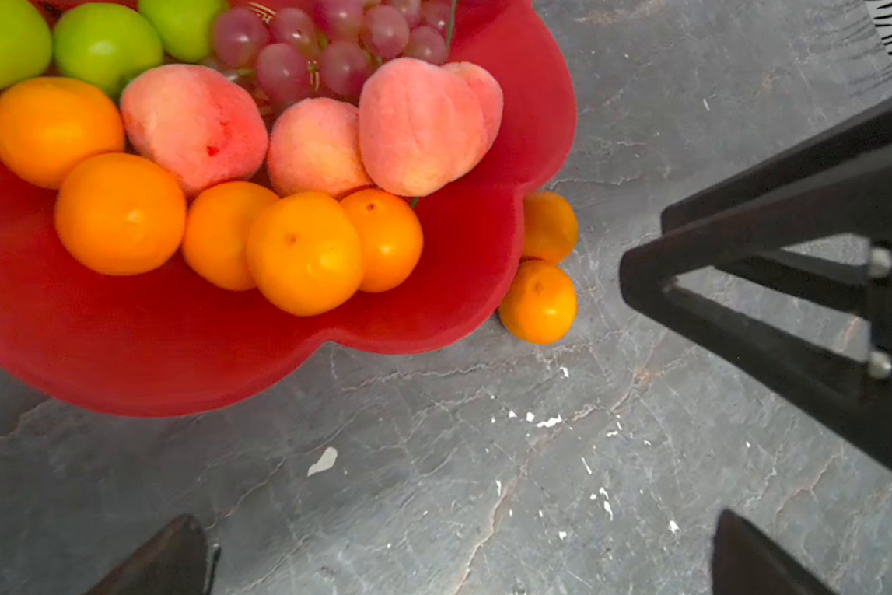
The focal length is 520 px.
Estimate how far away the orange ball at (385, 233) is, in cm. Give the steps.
Physical size ≈ 3.1 cm
Edge pixels: (375, 189), (397, 285)
Apparent size = √((397 − 375)² + (285 − 189)²) = 98 px
Distance = focal length × physical size / apparent size = 520 × 3.1 / 98 = 16.4 cm
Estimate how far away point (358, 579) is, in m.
0.177
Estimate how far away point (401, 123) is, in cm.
15.8
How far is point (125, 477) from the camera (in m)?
0.157
